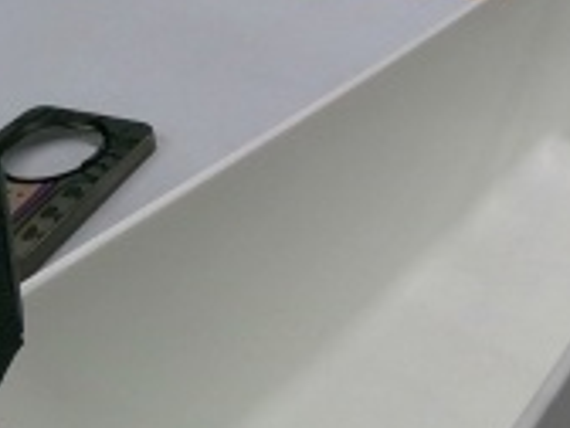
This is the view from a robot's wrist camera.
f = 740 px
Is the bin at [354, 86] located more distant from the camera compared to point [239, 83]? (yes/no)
no
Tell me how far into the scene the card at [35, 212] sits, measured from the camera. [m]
0.313 m
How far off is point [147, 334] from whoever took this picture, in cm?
18.5 cm
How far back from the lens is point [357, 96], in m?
0.213 m
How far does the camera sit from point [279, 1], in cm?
49.5 cm
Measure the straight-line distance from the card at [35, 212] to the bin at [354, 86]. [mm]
165 mm
